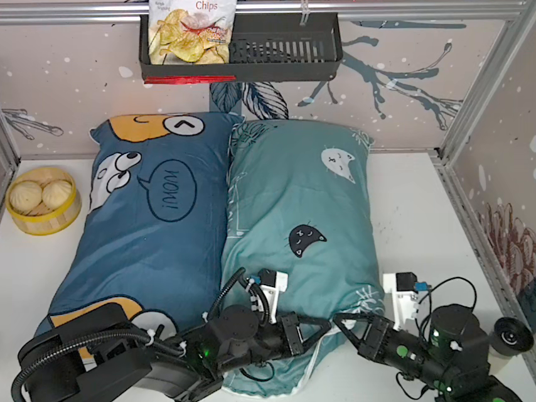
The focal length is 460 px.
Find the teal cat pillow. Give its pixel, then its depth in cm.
(299, 201), 91.0 cm
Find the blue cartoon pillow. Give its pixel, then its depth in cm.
(149, 242), 89.2 cm
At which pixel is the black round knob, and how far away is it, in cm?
(509, 336), 78.9 cm
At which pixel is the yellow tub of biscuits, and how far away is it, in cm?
(41, 201), 108.6 cm
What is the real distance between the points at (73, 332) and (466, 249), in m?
0.926
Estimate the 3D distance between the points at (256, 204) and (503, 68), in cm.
65.6
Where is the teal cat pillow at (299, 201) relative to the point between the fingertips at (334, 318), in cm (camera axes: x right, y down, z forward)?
-3.1, -19.5, 13.8
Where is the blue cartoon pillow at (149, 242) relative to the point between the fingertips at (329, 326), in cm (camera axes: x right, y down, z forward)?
-32.3, -13.1, 11.5
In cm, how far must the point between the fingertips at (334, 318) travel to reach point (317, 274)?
9.0
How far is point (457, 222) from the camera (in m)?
1.102
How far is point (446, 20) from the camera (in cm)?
98.9
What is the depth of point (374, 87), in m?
1.135
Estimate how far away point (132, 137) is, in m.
1.056
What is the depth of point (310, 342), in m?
0.746
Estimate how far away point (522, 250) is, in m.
0.982
